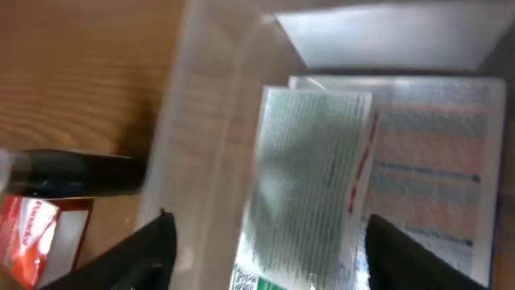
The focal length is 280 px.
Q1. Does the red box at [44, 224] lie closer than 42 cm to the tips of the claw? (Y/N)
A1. Y

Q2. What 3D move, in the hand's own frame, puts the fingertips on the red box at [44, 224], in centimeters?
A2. left by 19.0 cm; down by 9.2 cm; forward by 10.4 cm

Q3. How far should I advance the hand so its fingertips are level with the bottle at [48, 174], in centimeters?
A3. 7.4 cm

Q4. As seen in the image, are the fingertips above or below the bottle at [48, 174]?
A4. below

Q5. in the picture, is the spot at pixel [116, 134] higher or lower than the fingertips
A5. higher

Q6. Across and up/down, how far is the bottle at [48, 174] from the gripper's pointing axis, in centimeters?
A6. left by 14.1 cm; down by 2.3 cm

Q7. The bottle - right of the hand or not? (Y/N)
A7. N

